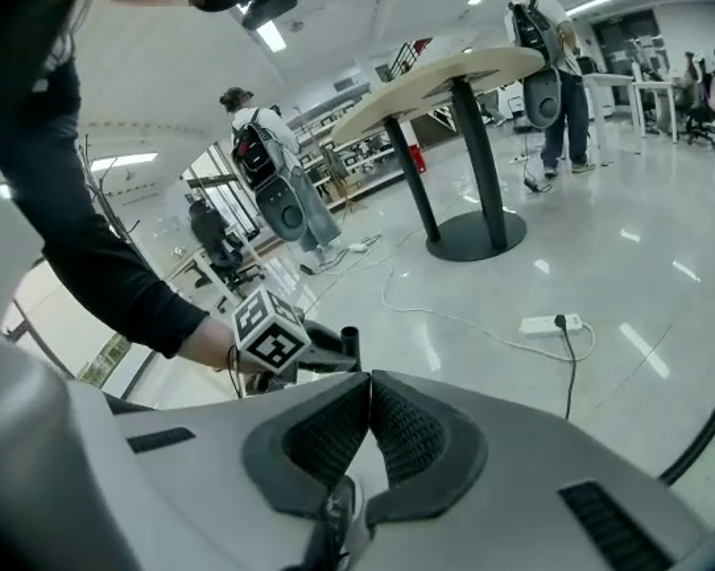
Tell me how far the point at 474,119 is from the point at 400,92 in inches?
11.78

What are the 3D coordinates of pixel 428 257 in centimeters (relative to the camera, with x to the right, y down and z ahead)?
(38.3, -15.0, 103.6)

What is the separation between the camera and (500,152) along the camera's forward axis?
2167 mm

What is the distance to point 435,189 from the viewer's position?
6.542 feet

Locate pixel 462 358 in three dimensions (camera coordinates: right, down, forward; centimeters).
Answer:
(31.3, 22.3, 54.1)

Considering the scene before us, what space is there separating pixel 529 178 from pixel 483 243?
3.449 ft

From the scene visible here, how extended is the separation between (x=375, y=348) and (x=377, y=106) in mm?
847

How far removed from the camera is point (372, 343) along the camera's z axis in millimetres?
769

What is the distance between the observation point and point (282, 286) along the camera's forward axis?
1.791 metres

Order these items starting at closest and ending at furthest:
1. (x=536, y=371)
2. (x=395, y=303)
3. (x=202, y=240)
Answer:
(x=536, y=371) → (x=395, y=303) → (x=202, y=240)

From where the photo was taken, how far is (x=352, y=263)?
1456mm

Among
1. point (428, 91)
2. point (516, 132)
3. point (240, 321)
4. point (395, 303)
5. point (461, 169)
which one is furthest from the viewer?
point (516, 132)

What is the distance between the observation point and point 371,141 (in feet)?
10.612

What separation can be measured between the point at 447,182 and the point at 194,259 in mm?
2887

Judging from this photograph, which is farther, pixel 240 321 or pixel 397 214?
pixel 397 214

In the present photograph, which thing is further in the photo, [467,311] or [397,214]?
[397,214]

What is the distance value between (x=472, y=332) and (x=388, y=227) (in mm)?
1312

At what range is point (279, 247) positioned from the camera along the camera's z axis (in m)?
3.559

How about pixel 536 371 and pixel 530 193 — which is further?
pixel 530 193

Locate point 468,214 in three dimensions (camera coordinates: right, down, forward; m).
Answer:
(0.749, -0.478, 1.177)

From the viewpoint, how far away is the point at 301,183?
4.539 feet

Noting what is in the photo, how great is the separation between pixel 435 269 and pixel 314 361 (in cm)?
80.3

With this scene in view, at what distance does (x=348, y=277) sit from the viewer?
4.265ft
